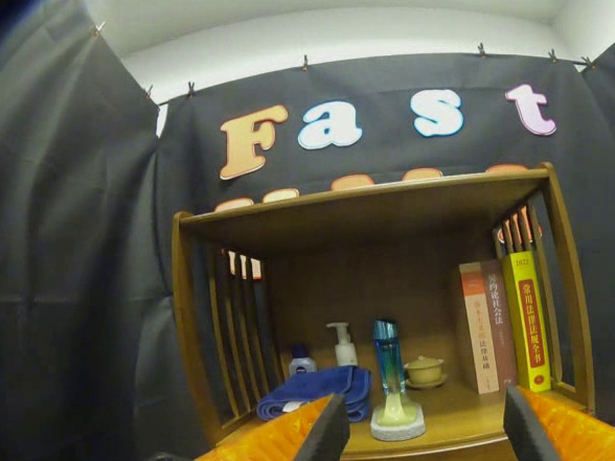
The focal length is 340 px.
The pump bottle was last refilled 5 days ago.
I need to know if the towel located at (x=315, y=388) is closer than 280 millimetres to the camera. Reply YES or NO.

NO

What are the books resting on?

a wooden shelf

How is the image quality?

The scene is fairly evenly lit but a little soft and grainy.

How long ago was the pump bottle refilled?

5 days ago

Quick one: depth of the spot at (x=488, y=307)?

~564 millimetres

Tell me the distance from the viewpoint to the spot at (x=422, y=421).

~408 millimetres

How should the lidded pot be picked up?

gently, keeping it upright so the lid stays on

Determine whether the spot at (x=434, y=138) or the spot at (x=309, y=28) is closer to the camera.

the spot at (x=434, y=138)

